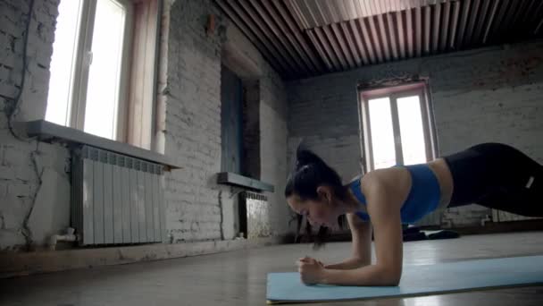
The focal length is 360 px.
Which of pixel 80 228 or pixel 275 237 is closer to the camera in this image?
pixel 80 228

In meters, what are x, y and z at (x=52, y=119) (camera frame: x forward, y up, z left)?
(2.48, 0.23, 1.52)

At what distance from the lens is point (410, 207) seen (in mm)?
1332

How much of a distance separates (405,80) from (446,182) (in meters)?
5.56

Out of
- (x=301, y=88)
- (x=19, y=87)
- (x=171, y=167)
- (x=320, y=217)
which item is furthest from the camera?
(x=301, y=88)

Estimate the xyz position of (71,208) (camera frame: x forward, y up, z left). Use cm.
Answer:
(238, -37, 133)

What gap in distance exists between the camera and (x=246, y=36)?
212 inches

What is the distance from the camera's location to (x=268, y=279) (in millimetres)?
1529

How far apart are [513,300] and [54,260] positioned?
2318 millimetres

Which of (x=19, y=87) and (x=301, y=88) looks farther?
(x=301, y=88)

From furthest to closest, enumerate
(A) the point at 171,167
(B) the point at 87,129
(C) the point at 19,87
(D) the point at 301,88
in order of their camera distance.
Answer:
(D) the point at 301,88
(A) the point at 171,167
(B) the point at 87,129
(C) the point at 19,87

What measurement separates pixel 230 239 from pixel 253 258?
1455 mm

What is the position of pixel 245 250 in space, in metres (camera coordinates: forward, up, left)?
(4.28, -1.16, 0.31)

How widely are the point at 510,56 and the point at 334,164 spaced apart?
3.39 metres

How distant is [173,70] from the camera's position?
3.63 m

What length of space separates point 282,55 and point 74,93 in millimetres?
3967

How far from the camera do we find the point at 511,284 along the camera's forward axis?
1.13m

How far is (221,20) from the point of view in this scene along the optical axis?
4.71 m

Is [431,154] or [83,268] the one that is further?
[431,154]

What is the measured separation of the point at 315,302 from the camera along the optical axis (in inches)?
41.1

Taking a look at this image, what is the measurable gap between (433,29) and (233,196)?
12.9 ft

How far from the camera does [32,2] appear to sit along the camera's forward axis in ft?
7.45

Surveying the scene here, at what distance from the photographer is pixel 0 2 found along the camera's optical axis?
2090 mm
